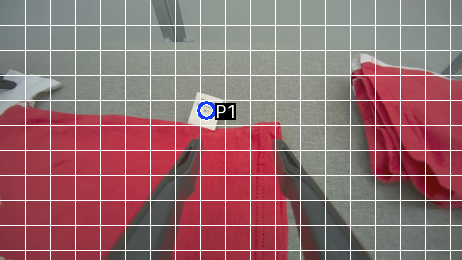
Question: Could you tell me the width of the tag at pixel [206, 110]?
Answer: 0.026 m

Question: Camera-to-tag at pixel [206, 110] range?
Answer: 0.165 m

